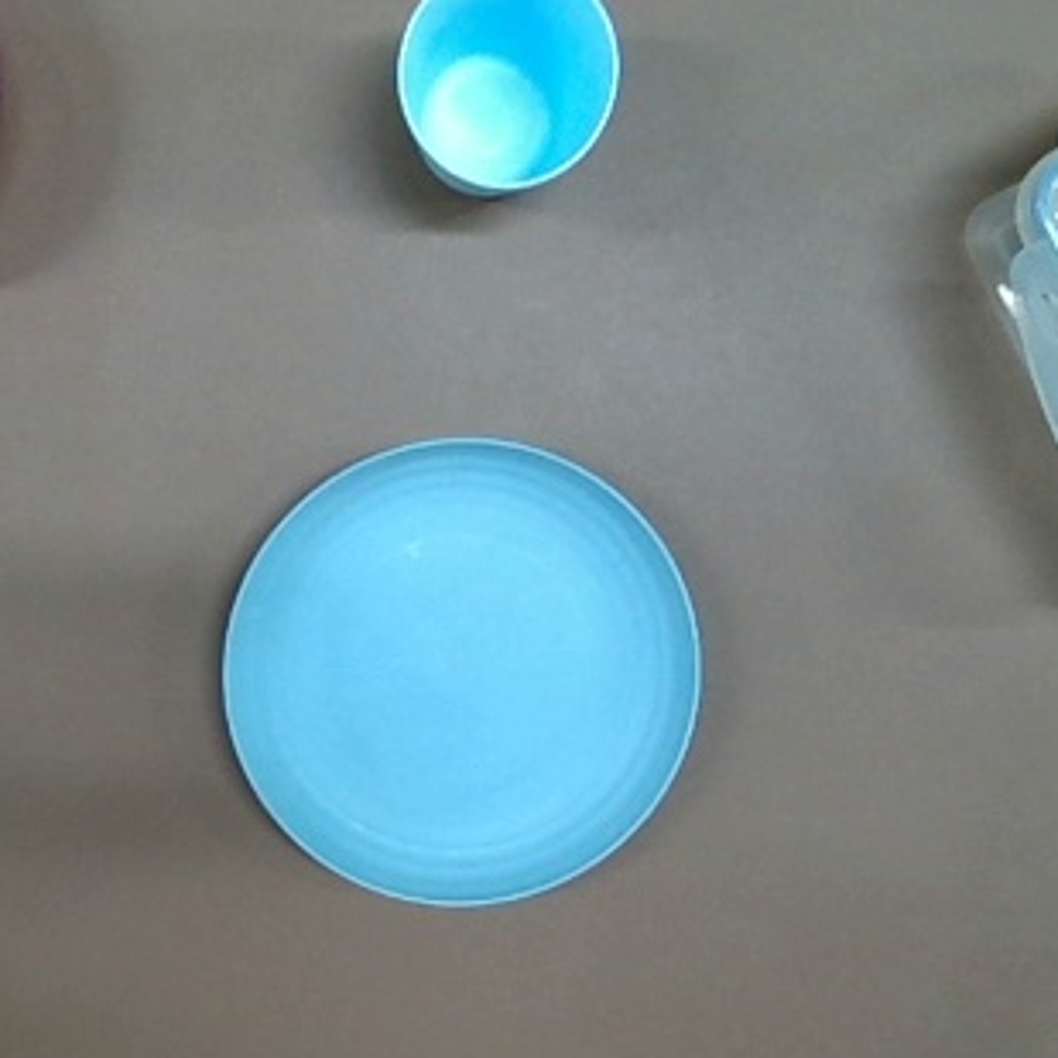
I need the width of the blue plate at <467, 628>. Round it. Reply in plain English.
Just about 0.20 metres.
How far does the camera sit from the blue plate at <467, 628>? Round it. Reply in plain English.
The depth is 0.58 metres.
